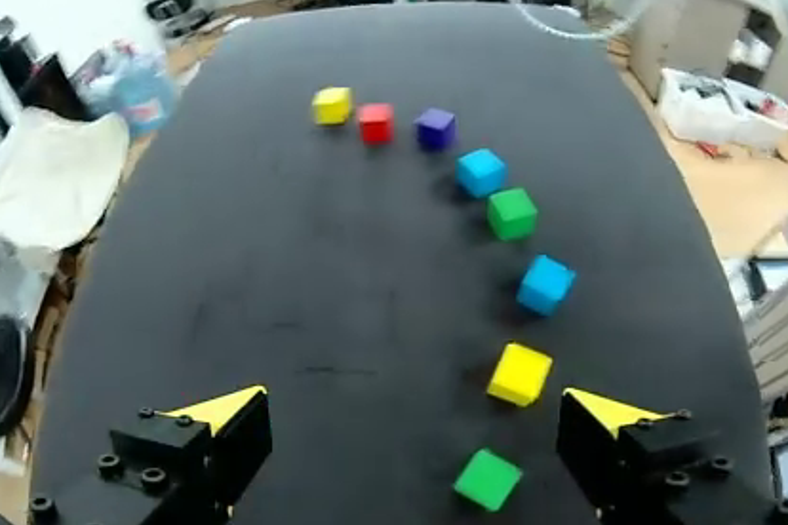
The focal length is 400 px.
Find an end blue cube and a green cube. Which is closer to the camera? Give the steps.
End blue cube: at (480, 172), depth ≈ 35.4 cm
Green cube: at (490, 478), depth ≈ 21.1 cm
Compare the depths: 21.1 < 35.4
Closer to the camera: green cube
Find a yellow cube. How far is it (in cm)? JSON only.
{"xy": [518, 381], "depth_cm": 24.6}
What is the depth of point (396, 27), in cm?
59.9
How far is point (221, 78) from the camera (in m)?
0.540
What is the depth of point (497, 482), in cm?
21.0
